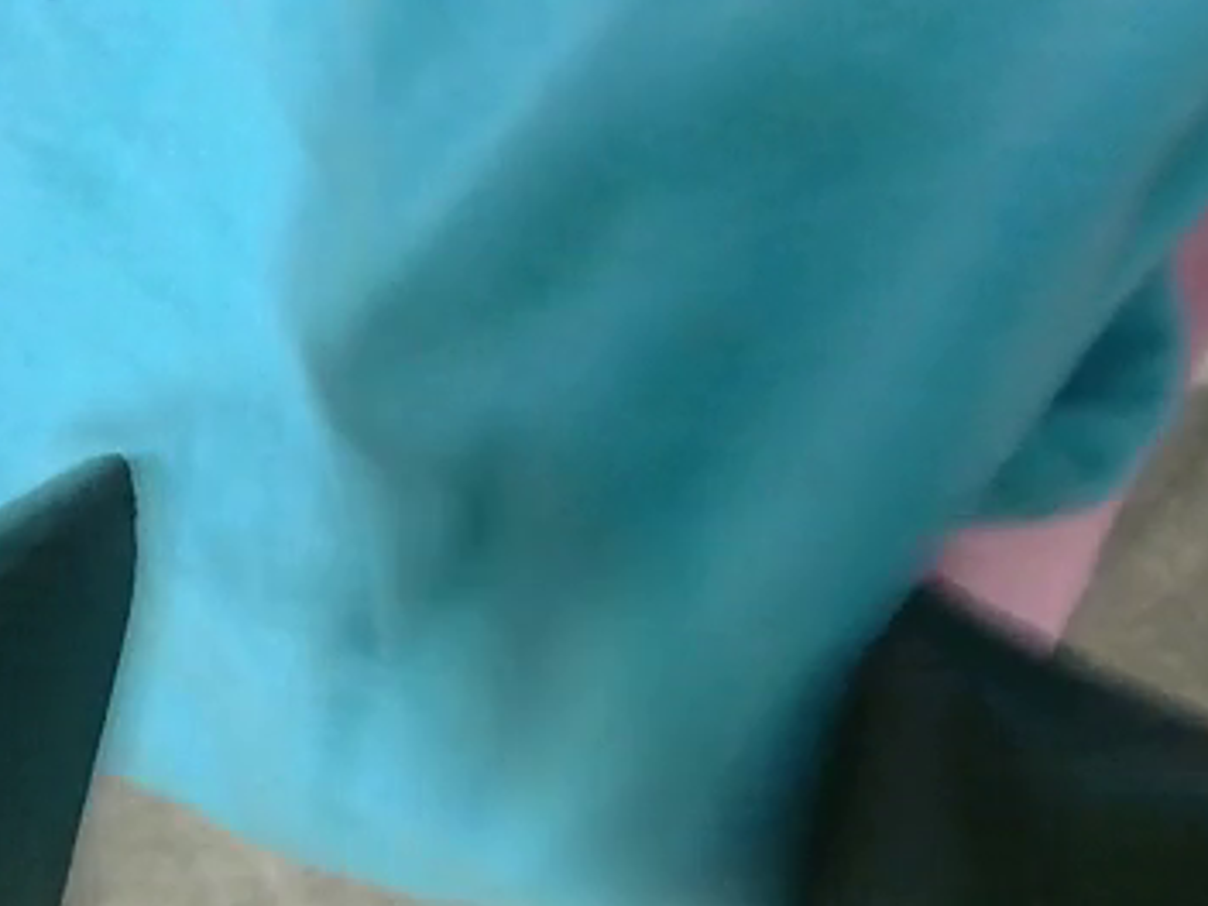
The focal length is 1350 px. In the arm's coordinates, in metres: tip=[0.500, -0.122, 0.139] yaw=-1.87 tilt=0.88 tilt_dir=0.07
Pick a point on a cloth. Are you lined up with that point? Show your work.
Cloth: pixel (561, 60)
Spot straight below the gripper: (717, 382)
Offset right in the picture ≈ 0.023 m, after correcting for the viewing angle (in raw pixels, the point is left of the landing spot)
Offset up in the picture ≈ 0.045 m
Picture right, in the arm's axes = (cos(yaw), sin(yaw)) = (cos(-1.87), sin(-1.87)) = (-0.295, -0.956)
Picture up, in the arm's axes = (-sin(yaw), cos(yaw)) = (0.956, -0.295)
Move = offset right * picture right + offset up * picture up = 0.023 * (-0.295, -0.956) + 0.045 * (0.956, -0.295) = (0.036, -0.035) m
Target = tip + move = (0.500, -0.122) + (0.036, -0.035) = (0.536, -0.157) m
Length of the move = sqrt(0.036^2 + (-0.035)^2) = 0.050 m
Lined up (within 0.02 m)? 0.050 >= 0.02, so no
